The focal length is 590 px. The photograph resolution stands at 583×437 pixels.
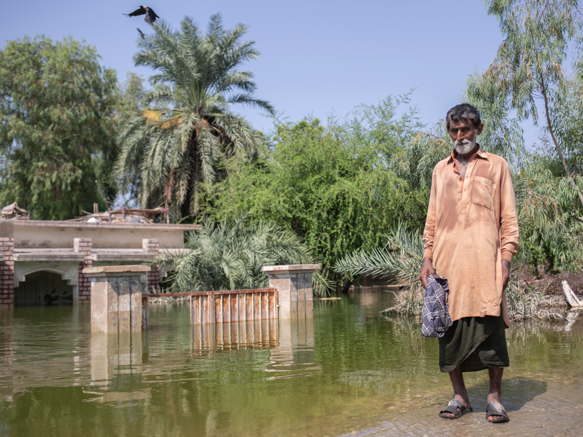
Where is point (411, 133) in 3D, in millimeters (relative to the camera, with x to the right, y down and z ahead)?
(4481, -3164, 21833)

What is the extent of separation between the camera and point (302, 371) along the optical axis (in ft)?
19.1

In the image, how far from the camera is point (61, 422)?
4.06 meters

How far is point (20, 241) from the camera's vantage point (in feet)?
69.2

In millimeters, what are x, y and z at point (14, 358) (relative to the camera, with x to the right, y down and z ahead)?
(-3412, 1719, 7186)

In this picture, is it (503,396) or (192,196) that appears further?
(192,196)

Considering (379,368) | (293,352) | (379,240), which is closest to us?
(379,368)

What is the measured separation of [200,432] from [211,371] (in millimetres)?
2178

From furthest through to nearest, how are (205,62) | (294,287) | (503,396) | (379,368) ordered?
(205,62)
(294,287)
(379,368)
(503,396)

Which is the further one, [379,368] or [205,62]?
[205,62]

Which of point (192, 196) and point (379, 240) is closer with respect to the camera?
point (379, 240)

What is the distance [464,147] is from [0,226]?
1935 cm

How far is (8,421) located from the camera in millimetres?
4107

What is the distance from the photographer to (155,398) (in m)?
4.70

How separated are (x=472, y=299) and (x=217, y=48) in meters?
24.1

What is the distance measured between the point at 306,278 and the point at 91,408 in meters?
6.74

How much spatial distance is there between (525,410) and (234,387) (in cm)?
236

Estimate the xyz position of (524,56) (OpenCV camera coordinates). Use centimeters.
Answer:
(644, -449, 1623)

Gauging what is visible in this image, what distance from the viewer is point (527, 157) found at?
1670 cm

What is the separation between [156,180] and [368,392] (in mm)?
22194

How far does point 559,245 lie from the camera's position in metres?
14.2

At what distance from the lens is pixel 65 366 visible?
6.47 m

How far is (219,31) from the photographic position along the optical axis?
86.4 feet
